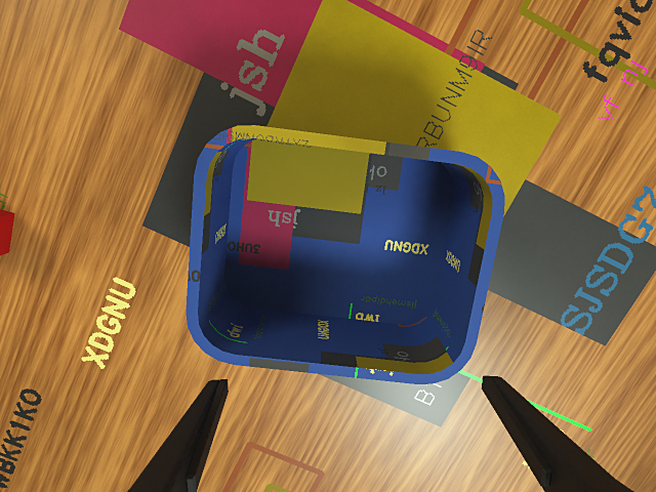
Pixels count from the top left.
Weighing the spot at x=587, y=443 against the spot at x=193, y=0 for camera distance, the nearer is the spot at x=193, y=0.
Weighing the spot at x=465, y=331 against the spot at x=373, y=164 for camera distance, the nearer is the spot at x=465, y=331.
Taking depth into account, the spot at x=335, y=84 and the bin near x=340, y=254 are 0.085 m apart.
